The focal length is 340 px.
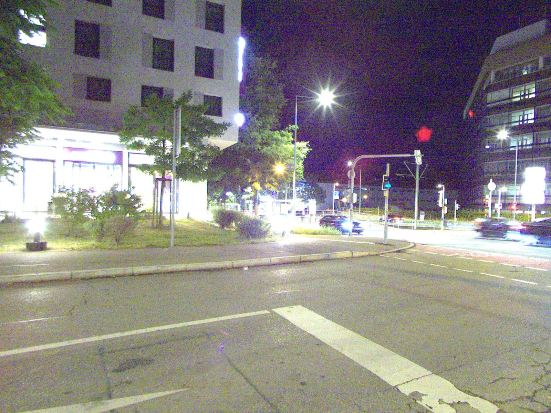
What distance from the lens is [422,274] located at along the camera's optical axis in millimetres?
7531

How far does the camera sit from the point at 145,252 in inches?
325

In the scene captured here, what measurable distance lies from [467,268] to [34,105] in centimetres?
1102

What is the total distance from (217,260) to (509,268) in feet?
24.3

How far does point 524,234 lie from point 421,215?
44.3 meters

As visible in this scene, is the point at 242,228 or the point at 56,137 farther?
the point at 56,137

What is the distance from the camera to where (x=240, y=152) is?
106 ft

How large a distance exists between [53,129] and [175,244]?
37.6 feet

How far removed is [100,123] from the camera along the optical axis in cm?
1642

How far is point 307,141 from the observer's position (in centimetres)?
3306

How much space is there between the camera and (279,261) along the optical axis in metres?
8.70

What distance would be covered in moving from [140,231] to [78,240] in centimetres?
327

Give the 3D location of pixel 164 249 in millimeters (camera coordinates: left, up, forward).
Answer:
(2889, -1061, 8801)

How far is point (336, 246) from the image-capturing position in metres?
11.0

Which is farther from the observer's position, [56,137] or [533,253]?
[56,137]

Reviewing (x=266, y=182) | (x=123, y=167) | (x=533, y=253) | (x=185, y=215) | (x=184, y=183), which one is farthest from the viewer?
(x=266, y=182)

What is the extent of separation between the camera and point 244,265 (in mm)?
8114

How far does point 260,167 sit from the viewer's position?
106ft

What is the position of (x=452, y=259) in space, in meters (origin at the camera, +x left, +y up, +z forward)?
(-5.36, -1.54, 10.25)

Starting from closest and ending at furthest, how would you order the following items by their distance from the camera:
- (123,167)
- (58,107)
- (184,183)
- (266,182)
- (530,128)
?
(58,107) → (123,167) → (184,183) → (266,182) → (530,128)

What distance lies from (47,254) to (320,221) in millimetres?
18848

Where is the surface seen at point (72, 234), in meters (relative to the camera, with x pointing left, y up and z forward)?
(6.32, -0.84, 10.60)

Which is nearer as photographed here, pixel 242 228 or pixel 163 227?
pixel 242 228
